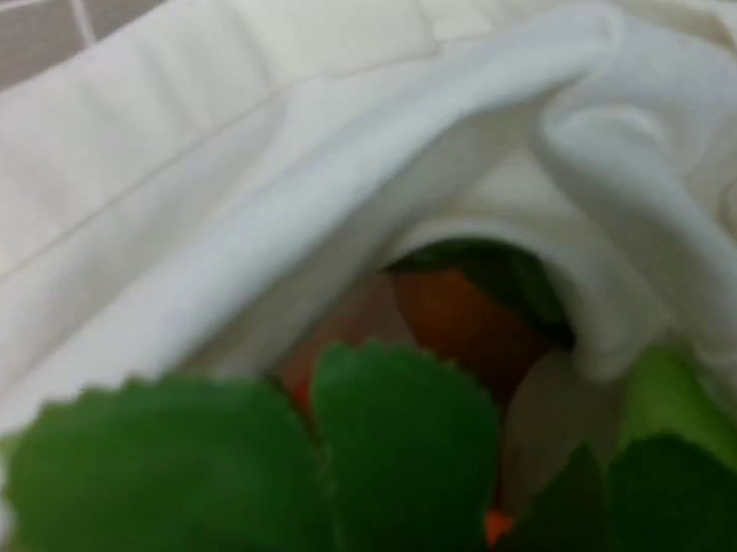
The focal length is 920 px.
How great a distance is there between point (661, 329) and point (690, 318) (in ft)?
0.055

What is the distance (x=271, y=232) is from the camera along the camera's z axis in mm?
120

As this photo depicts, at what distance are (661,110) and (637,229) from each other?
0.057ft

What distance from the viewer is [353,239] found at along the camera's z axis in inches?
5.81

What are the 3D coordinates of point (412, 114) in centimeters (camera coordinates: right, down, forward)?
(0.6, -2.2, 12.5)

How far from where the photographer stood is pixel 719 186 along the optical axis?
135 mm

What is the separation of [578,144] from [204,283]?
5.5cm

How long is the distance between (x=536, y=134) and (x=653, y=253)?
0.083 ft

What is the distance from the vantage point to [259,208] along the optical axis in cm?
12.1

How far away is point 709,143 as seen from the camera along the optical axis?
0.433 ft

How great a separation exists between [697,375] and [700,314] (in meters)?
0.015

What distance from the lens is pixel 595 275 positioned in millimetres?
151

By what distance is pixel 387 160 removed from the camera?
12.5cm

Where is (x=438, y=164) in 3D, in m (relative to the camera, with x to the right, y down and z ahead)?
(0.011, -0.017, 0.143)

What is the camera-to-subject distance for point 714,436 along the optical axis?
138 mm

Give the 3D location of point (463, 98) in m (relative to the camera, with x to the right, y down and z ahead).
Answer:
(0.013, -0.024, 0.126)

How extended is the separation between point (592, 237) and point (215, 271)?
6.3cm

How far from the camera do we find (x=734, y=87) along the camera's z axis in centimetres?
12.9
